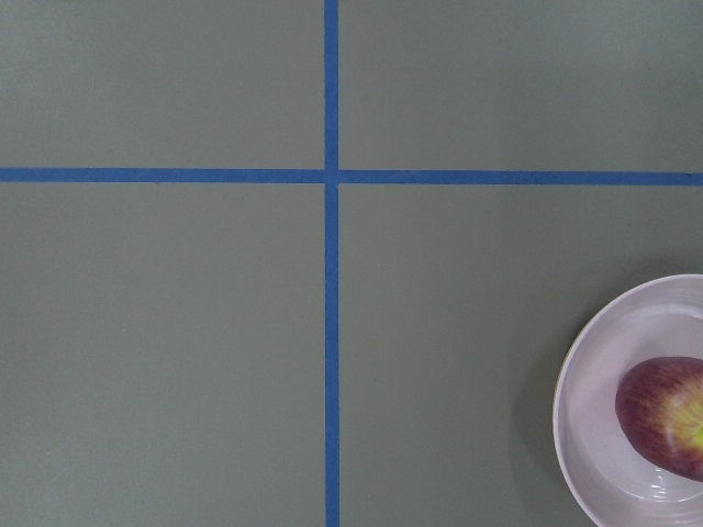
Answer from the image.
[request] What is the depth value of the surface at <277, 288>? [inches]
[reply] I'd say 14.6 inches.
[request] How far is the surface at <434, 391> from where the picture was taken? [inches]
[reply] The camera is 14.8 inches from the surface at <434, 391>.
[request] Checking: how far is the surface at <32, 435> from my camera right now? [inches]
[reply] It's 14.2 inches away.
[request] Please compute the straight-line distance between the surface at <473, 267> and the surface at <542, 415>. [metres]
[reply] 0.122 metres or so.
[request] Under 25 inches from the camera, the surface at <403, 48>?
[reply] Yep
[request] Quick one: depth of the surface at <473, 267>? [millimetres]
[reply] Looks like 377 millimetres.
